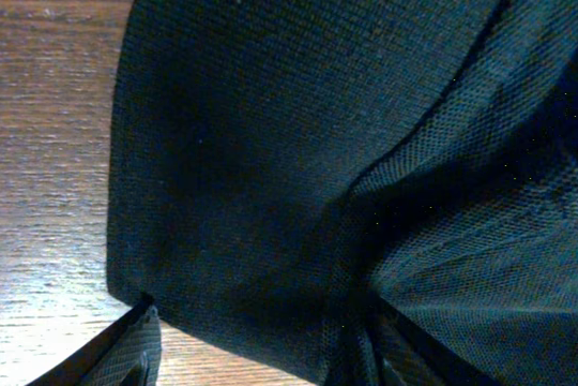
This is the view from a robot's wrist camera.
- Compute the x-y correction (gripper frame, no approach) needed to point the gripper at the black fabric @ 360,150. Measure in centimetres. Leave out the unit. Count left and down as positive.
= -2.4, -4.4
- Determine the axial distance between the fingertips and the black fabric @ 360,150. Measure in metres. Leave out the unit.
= 0.011
